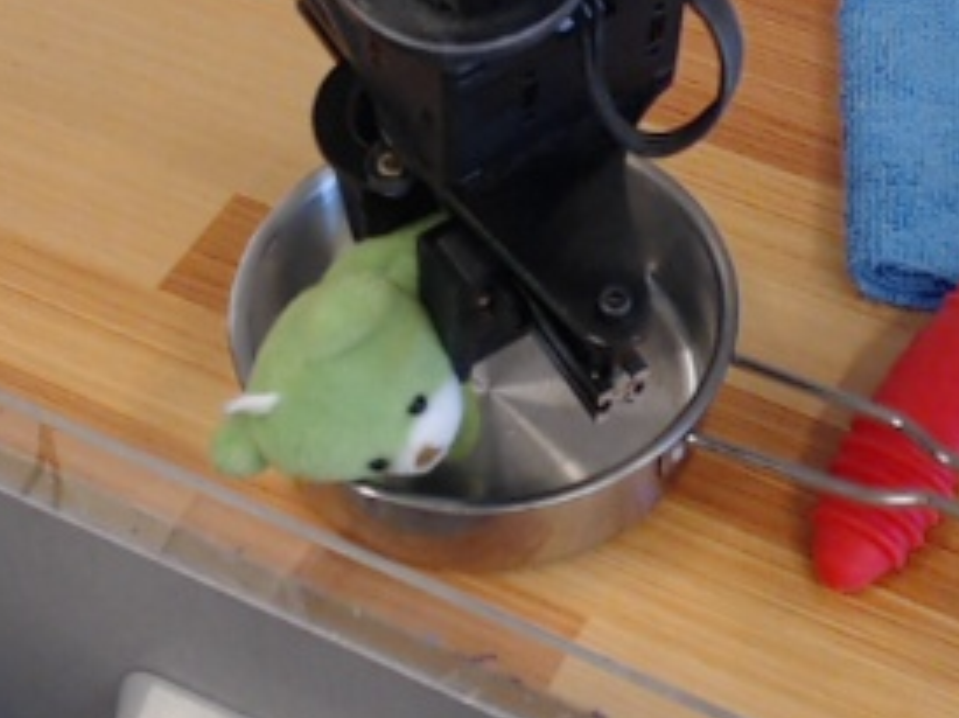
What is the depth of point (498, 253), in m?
0.352
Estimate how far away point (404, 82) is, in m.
0.333
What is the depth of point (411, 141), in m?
0.346
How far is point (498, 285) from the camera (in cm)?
35.1
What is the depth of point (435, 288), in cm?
36.5
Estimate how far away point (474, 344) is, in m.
0.367
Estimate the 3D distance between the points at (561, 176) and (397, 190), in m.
0.058
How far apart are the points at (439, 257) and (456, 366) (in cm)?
3.4
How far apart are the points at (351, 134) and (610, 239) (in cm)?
5.6
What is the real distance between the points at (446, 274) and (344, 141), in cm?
3.5
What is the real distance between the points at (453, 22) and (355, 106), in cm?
6.9
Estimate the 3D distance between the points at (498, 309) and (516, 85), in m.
0.048
